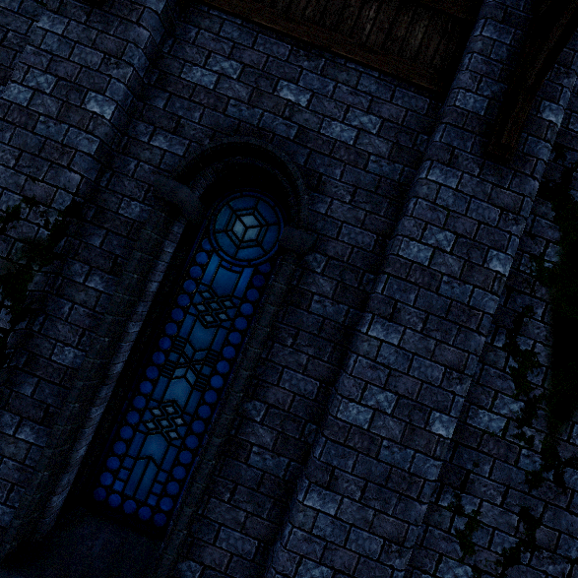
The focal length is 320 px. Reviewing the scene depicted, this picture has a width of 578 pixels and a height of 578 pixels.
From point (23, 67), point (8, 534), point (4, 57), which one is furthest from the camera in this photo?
point (4, 57)

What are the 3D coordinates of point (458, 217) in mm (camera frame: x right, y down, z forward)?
(1510, -642, 2742)

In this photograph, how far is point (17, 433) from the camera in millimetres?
3001

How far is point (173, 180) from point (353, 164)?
1704mm

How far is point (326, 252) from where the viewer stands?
3.03 meters

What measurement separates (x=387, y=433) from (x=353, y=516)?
0.72m

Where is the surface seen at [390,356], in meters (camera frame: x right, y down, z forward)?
(0.87, 0.58, 2.69)

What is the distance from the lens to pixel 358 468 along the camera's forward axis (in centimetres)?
265

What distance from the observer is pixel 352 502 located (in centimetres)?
264

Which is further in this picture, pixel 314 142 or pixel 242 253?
pixel 242 253

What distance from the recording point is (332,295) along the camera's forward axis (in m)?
3.01

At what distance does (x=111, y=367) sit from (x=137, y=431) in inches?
35.8

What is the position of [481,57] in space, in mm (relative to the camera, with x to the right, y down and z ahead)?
(1785, -2148, 2813)

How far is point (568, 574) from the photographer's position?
9.34 ft

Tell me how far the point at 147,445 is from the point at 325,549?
2.01 m

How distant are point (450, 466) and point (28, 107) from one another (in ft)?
16.6

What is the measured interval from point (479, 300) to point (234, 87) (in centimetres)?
310

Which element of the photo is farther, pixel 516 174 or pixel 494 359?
pixel 494 359

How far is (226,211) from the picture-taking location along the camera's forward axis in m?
3.53

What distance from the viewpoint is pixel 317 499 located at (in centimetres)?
264

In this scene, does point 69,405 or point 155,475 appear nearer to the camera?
point 69,405

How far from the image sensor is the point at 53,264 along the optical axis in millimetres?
2976

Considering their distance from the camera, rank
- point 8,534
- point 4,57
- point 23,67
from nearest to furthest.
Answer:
1. point 8,534
2. point 23,67
3. point 4,57
